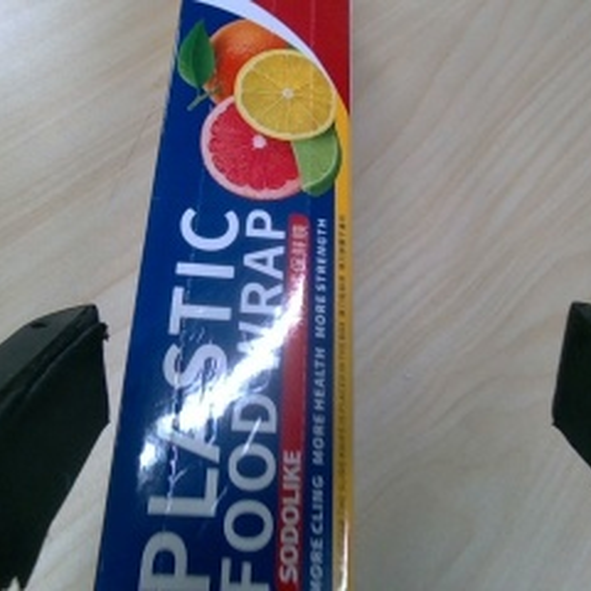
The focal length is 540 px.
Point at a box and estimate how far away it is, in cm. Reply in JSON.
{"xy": [230, 488], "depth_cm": 10.7}
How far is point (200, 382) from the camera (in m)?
0.11
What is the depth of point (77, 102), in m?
0.20
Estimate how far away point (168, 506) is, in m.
0.10
